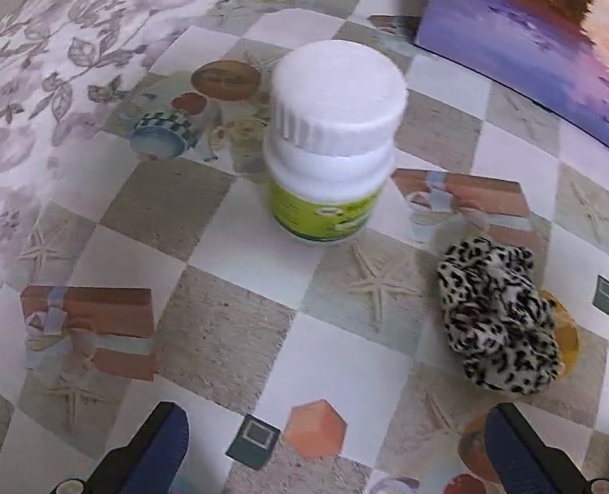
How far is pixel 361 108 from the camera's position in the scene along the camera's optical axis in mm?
134

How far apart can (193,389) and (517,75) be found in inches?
12.80

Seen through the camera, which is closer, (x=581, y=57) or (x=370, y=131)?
(x=370, y=131)

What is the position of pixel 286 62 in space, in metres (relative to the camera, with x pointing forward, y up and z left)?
(0.142, 0.071, 0.008)

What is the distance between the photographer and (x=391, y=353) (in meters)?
0.20

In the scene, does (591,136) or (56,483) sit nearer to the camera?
(56,483)

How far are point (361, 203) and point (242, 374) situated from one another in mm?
103

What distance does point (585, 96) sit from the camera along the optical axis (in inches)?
10.02

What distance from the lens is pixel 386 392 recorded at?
0.634 feet

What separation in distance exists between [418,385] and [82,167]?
253 millimetres

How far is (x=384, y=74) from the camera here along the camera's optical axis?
0.462 feet

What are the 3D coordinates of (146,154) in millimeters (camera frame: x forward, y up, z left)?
(245, 62, 104)

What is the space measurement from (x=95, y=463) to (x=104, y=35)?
344mm

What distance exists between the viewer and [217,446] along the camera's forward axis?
0.18 metres

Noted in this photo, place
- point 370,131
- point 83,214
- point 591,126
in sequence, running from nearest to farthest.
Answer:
point 370,131, point 83,214, point 591,126

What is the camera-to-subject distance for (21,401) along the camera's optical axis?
18.0 centimetres

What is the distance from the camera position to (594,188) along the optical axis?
0.25 metres

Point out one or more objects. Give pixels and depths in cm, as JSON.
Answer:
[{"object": "white bottle", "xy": [331, 139], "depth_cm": 13.8}, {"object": "checked tablecloth", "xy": [230, 320], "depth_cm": 20.5}, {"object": "leopard-print scrunchie", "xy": [499, 316], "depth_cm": 16.9}]
